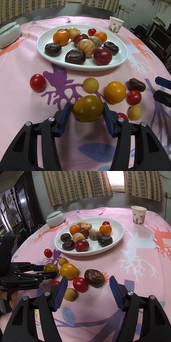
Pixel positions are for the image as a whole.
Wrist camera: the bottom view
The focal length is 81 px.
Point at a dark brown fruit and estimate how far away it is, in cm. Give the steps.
Position in the image: (94, 277)
Edge pixels: (84, 272), (104, 282)
Size in the image = sqrt((104 - 84)**2 + (282 - 272)**2) = 22 px
True size ~ 4.4 cm
Distance from the camera = focal length * true size / size in the image = 81 * 4.4 / 22 = 16.2 cm
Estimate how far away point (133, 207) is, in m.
0.277
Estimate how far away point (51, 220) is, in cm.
44.5
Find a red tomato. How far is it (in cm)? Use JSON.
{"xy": [80, 284], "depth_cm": 15.1}
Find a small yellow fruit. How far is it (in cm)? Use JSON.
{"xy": [70, 294], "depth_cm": 14.3}
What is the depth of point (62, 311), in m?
0.134
